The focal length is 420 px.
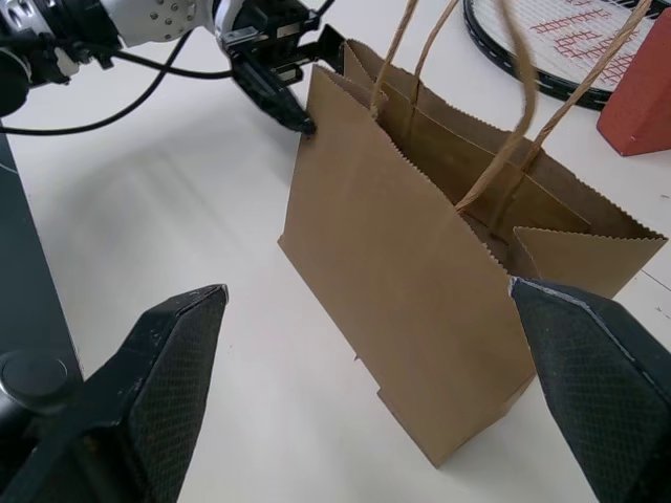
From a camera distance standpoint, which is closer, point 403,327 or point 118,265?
point 403,327

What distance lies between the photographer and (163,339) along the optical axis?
0.069 meters

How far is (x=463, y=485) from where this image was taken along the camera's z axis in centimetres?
23.6

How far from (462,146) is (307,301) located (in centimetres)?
16.4

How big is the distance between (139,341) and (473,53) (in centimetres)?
54.7

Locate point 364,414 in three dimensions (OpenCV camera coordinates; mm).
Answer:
(22, 107, 270)

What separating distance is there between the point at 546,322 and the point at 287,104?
0.213 meters

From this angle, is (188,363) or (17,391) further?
(17,391)

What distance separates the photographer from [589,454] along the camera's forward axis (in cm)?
7.3

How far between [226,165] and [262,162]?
0.112ft

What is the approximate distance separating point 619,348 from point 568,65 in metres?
0.537

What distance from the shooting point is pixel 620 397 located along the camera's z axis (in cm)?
6.5

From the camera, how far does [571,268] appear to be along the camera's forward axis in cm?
15.1

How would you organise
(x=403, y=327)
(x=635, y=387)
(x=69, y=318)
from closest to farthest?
(x=635, y=387), (x=403, y=327), (x=69, y=318)

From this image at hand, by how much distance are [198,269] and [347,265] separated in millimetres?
138

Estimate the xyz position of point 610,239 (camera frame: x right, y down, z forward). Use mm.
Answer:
(103, -4, 151)

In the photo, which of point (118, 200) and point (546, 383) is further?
point (118, 200)

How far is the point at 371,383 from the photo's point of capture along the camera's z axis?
0.282 m

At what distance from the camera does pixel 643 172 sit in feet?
1.318

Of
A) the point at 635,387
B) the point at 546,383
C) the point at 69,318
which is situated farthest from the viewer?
the point at 69,318

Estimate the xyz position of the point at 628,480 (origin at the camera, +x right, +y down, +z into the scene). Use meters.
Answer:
(0.046, 0.036, 0.064)

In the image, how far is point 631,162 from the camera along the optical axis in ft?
1.343

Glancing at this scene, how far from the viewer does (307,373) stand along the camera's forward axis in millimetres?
289
